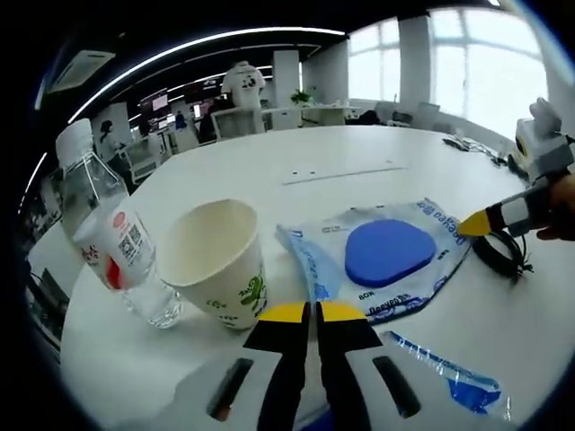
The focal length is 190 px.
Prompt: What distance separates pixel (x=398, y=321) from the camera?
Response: 0.125 m

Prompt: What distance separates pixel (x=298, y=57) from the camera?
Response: 4.024 m

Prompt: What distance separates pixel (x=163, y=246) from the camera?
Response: 0.096 m

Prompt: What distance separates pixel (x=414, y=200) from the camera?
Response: 0.273 m

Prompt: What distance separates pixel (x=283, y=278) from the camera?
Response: 0.171 m

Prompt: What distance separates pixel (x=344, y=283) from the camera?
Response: 0.153 m

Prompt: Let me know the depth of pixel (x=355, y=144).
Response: 0.556 m

